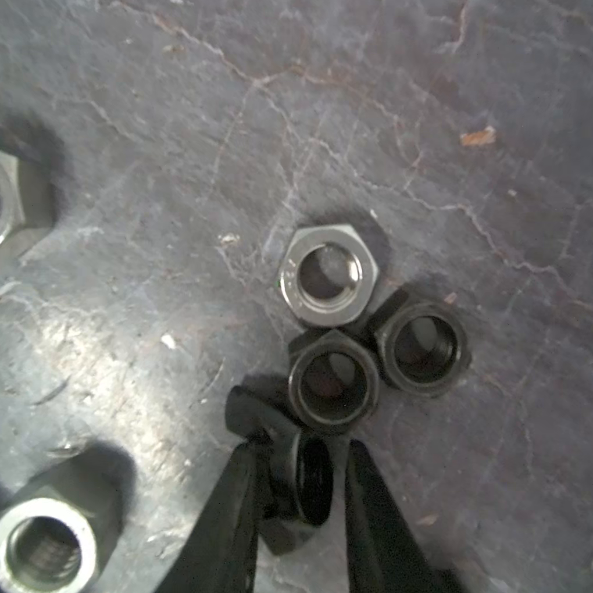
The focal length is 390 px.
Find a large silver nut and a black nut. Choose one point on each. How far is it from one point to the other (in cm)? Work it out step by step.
Large silver nut: pixel (57, 535), depth ≈ 9.7 cm
Black nut: pixel (418, 329), depth ≈ 9.6 cm
Difference across the image ≈ 10.2 cm
Depth difference = 9.7 - 9.6 = 0.1 cm
Total distance = √(difference across the image² + depth difference²) = √(10.2² + 0.1²) = 10.2 cm
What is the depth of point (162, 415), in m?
0.097
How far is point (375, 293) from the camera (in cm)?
9.8
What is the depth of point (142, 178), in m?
0.094
